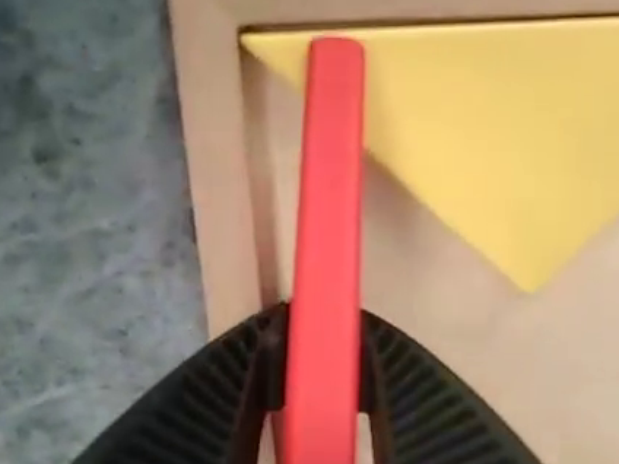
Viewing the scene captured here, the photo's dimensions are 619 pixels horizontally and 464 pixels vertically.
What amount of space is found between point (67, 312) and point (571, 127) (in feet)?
0.335

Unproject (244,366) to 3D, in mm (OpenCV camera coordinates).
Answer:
(-10, 22, 107)

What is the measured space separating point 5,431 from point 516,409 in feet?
0.349

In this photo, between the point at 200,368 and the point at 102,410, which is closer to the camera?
the point at 200,368

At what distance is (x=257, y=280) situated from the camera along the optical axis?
12.8 cm

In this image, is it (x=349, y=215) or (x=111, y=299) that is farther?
(x=111, y=299)

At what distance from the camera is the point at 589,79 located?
0.120 meters

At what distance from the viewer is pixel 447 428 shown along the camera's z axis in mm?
95

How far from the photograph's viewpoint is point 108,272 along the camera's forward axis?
0.128m

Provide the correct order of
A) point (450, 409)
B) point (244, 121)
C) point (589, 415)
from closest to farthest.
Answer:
1. point (450, 409)
2. point (244, 121)
3. point (589, 415)

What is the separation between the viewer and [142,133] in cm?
12.0

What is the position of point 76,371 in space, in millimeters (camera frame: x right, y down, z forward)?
(-46, 27, 134)

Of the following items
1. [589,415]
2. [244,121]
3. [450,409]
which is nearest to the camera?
[450,409]

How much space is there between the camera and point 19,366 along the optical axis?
0.133 metres

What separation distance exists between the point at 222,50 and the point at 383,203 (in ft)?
0.137

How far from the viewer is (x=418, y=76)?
118mm

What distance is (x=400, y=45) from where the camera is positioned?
0.116 m

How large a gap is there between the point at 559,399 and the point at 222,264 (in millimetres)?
80

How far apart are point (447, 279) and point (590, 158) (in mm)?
36

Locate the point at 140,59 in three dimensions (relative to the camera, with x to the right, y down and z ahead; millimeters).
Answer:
(-29, -30, 116)

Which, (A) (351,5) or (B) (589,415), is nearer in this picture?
(A) (351,5)

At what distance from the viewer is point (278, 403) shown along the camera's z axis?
11.2 centimetres

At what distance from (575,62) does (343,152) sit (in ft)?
0.154
